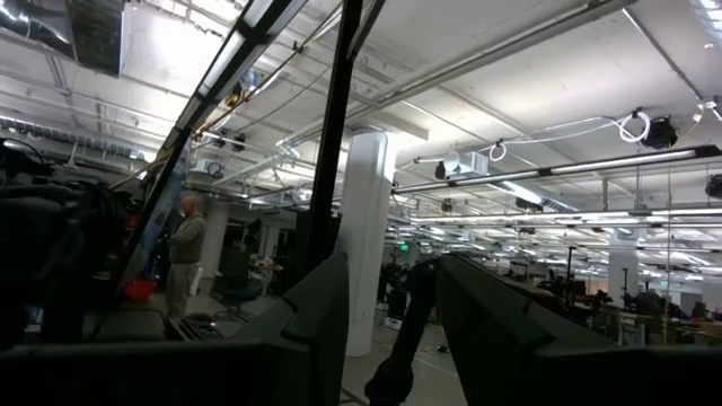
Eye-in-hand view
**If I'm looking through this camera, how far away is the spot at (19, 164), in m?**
I'd estimate 0.830 metres.

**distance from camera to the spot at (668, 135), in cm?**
Its depth is about 305.6 centimetres.

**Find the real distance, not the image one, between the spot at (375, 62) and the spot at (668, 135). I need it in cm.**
About 255.1 centimetres.

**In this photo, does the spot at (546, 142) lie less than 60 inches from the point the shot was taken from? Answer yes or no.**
no

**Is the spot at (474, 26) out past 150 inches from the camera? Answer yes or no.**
no

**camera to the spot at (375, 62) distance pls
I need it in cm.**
Maybe 295.0 centimetres.

